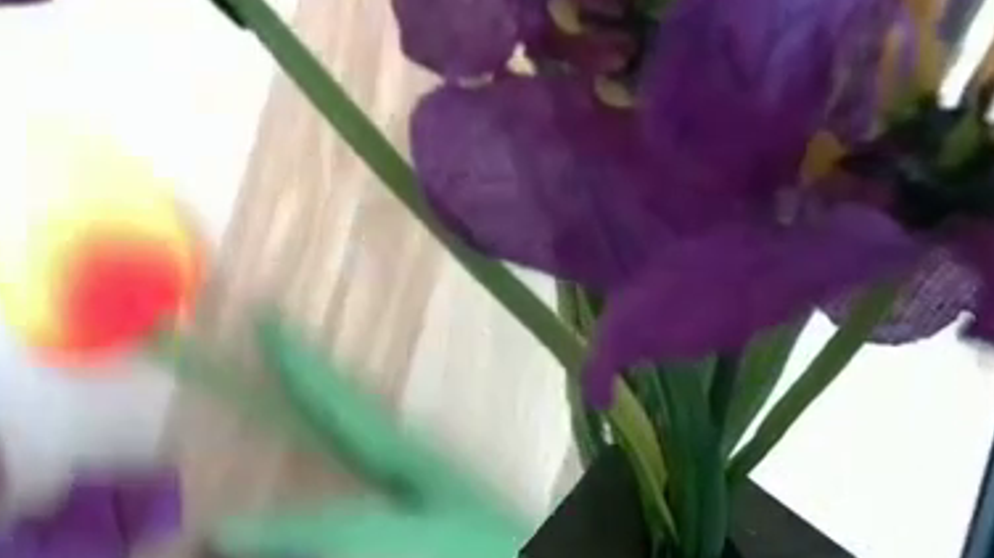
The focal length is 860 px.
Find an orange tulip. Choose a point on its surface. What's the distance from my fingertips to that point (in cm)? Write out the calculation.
Where the fingertips would meet: pixel (664, 494), depth ≈ 11.0 cm
Orange tulip: pixel (85, 228), depth ≈ 16.9 cm
Ahead = object depth − fingertip depth = 16.9 − 11.0 = 5.9 cm
Right of the fingertips ≈ -10.9 cm
Down from the fingertips ≈ -4.2 cm
Distance = √(ahead² + right² + down²) = √(5.9² + (-10.9)² + (-4.2)²) = 13.1 cm
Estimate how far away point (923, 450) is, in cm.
25.9
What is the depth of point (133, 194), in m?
0.172
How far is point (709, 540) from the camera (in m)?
0.083
